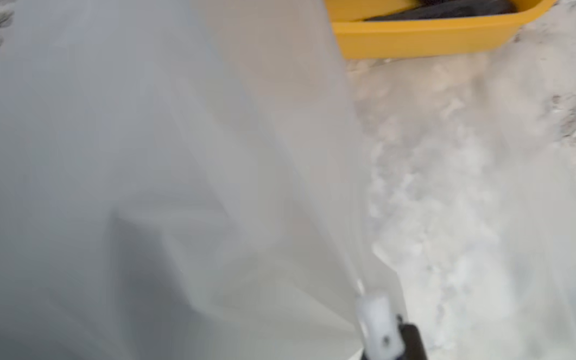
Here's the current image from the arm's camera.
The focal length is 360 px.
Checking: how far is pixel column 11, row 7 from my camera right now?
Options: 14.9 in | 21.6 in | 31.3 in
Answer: 14.9 in
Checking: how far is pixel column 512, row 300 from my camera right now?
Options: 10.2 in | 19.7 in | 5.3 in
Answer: 10.2 in
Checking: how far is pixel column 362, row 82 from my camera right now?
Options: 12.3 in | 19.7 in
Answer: 12.3 in
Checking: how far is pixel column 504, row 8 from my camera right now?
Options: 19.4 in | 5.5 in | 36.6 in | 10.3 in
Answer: 10.3 in
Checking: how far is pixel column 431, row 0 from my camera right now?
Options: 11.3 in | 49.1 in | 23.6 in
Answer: 11.3 in
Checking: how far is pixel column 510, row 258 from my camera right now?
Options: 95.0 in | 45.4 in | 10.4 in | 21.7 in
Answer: 10.4 in
